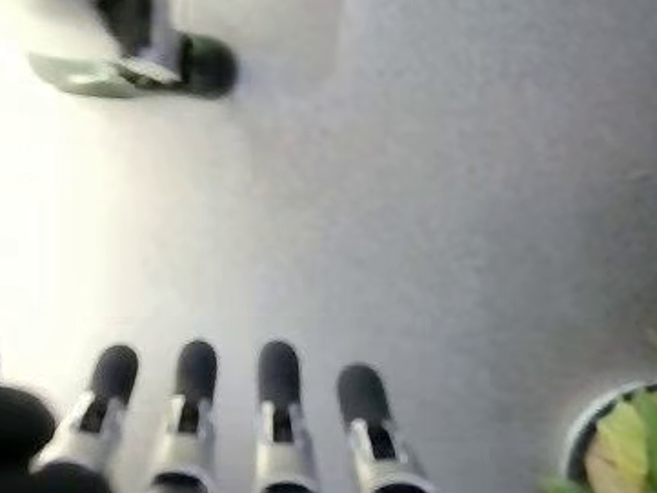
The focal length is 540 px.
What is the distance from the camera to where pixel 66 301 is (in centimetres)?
51.1

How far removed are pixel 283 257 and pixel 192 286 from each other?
0.095 metres

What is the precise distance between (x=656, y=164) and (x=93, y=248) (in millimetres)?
517

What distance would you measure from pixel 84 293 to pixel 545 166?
17.64 inches

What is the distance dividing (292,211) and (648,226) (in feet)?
1.062

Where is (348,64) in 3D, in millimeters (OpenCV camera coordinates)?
(14, -158, 506)

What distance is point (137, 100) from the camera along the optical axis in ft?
1.570

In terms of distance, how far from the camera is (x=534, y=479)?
0.642 metres

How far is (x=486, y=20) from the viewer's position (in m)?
0.518

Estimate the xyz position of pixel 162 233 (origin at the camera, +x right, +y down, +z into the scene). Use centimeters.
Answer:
(-15.9, -1.4, 51.0)

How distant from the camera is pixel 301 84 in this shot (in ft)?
1.648

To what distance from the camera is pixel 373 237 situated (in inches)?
21.59

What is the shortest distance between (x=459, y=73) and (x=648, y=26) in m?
0.153

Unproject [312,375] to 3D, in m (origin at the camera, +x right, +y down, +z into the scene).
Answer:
(-0.017, 0.135, 0.575)

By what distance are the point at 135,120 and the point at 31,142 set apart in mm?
99

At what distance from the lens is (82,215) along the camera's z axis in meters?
0.491

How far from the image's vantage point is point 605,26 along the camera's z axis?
532 millimetres

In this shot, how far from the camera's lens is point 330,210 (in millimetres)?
535
